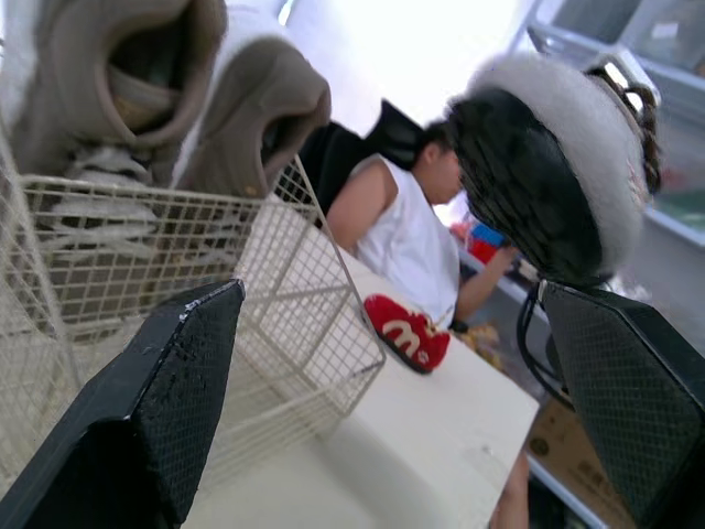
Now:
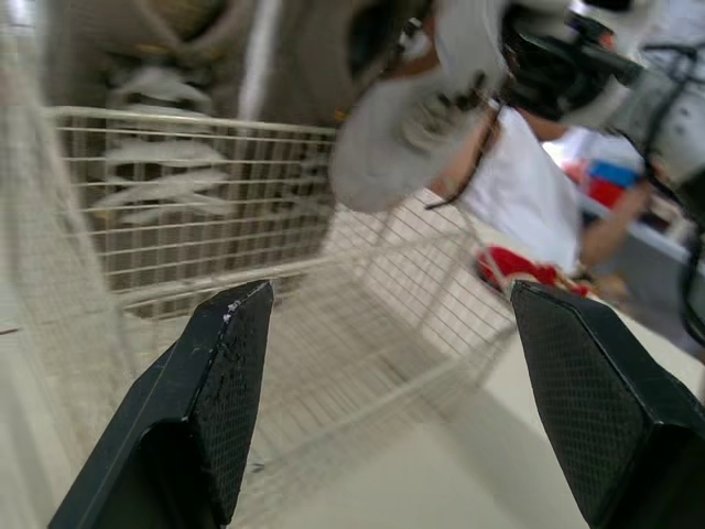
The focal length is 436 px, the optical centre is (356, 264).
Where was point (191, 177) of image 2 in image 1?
[125, 229]
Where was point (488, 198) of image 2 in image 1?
[382, 251]
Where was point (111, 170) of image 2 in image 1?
[60, 220]
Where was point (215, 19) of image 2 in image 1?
[162, 120]
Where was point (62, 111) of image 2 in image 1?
[29, 178]
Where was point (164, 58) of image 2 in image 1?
[118, 143]
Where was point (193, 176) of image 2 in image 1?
[127, 228]
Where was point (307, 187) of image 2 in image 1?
[219, 241]
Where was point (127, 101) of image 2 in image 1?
[83, 169]
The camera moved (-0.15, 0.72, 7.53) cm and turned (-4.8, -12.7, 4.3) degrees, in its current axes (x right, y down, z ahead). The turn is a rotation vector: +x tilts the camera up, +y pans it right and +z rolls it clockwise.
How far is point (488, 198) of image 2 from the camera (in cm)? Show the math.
In image 1: (382, 251)
Lens distortion: small
Corrected for the turn = (382, 251) rotated by (4.8, 12.7, -4.3) degrees = (480, 207)
Parallax in y = 207 − 198 = 9 px, too small to triangulate
Depth by eye ≈ 99.9 cm
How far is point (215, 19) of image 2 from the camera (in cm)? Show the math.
In image 1: (162, 120)
Lens distortion: small
Corrected for the turn = (162, 120) rotated by (4.8, 12.7, -4.3) degrees = (254, 101)
Parallax in y = 101 − 19 = 82 px
Pixels from centre = 101 − 264 = -163 px
Depth = (focal length × move down − pixels from centre × move ahead) ÷ parallax = (436 × 0.72 − (-163) × 7.53) ÷ 82 = (313.92 − (-1227.39)) ÷ 82 = 1541.31 ÷ 82 = 18.8 cm
